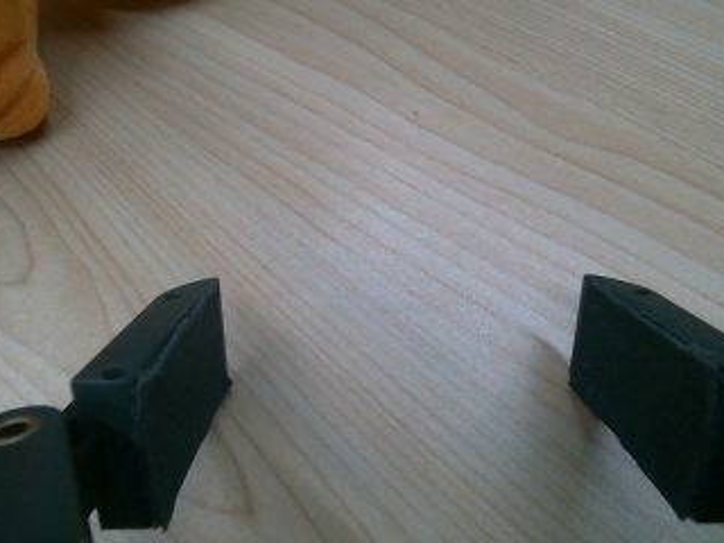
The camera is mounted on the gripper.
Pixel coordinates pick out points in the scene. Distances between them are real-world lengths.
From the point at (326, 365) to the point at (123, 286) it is five centimetres.
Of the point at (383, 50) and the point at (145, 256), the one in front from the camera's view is the point at (145, 256).
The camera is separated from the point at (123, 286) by eleven centimetres.
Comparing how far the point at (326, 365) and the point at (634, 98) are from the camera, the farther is the point at (634, 98).
